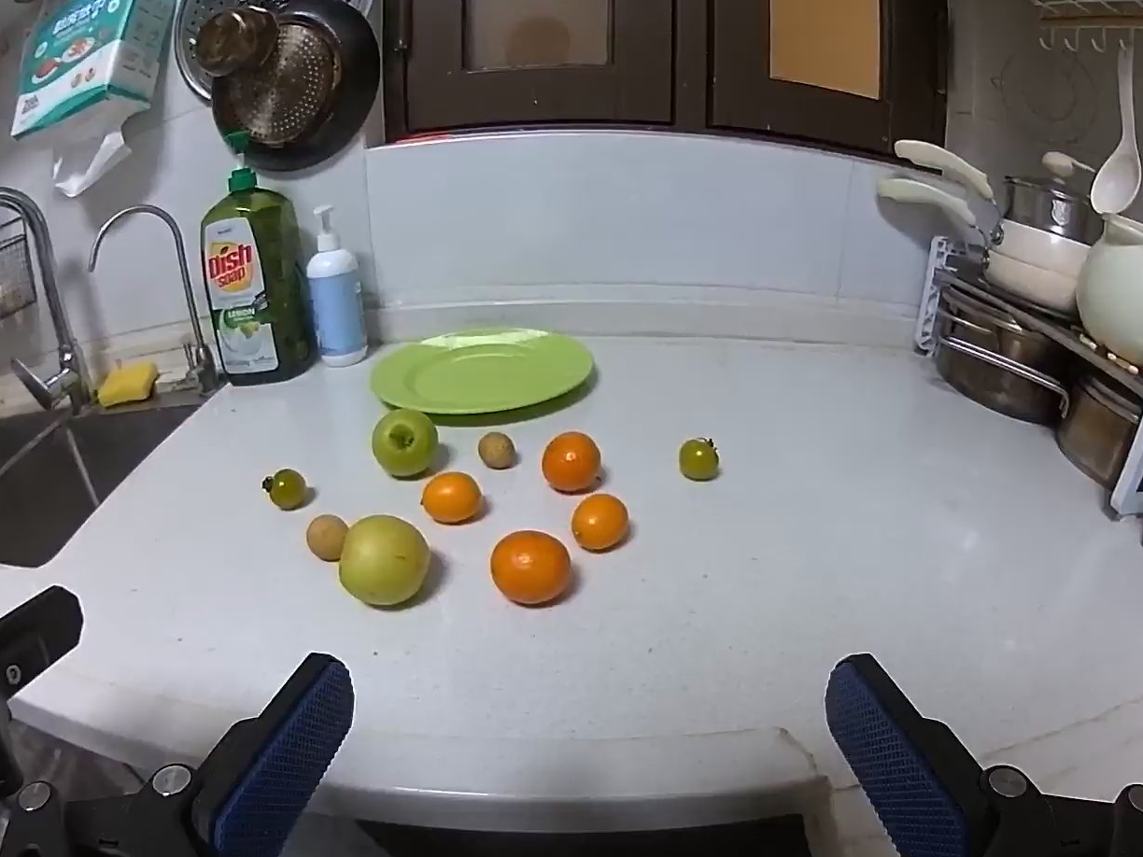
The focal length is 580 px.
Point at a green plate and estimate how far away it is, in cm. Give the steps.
Position in the image: (480, 372)
Edges: (371, 381), (592, 362)
Size in the image = sqrt((592 - 371)^2 + (381 - 362)^2) = 222 px
Real size: about 22.1 cm
Distance = focal length * real size / size in the image = 580 * 22.1 / 222 = 57.7 cm
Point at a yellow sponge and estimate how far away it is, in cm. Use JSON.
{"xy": [127, 385], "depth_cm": 60.1}
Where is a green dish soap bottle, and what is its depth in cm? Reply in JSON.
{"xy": [252, 271], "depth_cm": 51.5}
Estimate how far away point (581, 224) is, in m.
0.630
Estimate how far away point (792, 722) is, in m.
0.241
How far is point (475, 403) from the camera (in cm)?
50.5
